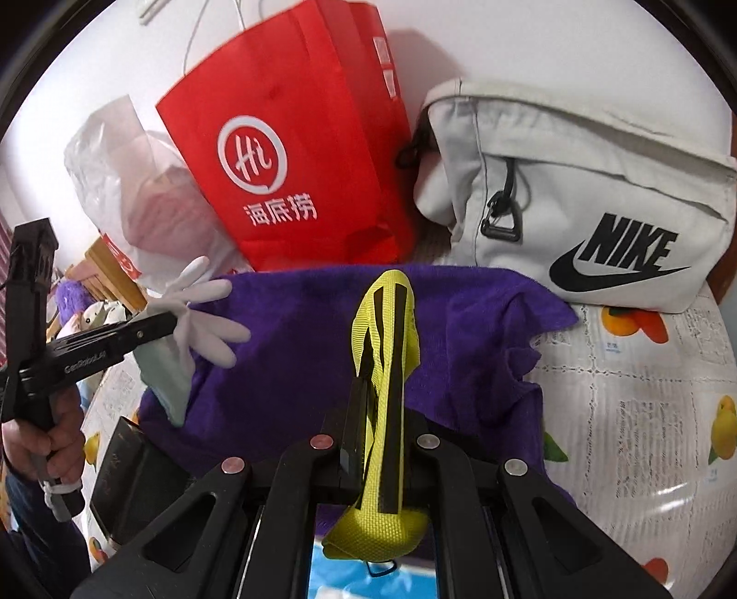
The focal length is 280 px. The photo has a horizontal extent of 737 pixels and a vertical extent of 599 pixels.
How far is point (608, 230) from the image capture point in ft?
0.48

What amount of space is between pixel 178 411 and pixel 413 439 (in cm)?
21.2

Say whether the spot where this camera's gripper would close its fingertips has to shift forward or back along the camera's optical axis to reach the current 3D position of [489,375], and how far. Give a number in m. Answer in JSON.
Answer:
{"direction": "forward", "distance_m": 0.051}

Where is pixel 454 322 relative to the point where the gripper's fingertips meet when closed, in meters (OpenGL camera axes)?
(0.062, 0.029, -0.089)

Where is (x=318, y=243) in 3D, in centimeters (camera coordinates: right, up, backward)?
(-5.7, 7.2, -28.2)

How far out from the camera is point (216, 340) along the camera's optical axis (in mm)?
208

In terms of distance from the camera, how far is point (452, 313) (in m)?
0.23

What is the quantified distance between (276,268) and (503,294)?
0.27 meters

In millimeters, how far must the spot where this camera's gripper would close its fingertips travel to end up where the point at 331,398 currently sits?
96

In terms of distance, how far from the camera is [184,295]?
0.20 metres

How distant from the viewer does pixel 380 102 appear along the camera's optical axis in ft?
0.63

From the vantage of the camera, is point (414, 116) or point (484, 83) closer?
point (484, 83)

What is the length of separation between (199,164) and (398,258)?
0.811 ft

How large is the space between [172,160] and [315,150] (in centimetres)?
28.8

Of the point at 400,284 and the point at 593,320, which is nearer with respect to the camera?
the point at 400,284

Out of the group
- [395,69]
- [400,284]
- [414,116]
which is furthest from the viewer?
[414,116]

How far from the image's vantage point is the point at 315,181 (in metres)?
0.22

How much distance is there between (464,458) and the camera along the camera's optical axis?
69 mm

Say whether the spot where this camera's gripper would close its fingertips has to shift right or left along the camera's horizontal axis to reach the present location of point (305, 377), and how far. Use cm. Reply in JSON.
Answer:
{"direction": "left", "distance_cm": 6.1}

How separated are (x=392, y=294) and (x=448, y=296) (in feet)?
0.44

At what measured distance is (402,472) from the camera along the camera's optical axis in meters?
0.07

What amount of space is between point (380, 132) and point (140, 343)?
253mm

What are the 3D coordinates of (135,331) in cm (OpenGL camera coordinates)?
(-17.4, -1.3, -15.2)

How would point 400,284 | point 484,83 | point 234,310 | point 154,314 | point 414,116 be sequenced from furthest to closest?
1. point 234,310
2. point 414,116
3. point 154,314
4. point 484,83
5. point 400,284

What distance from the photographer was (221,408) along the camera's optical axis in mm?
230

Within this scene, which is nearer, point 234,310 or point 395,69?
point 395,69

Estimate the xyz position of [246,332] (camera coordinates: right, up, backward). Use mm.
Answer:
(-115, -17, -236)
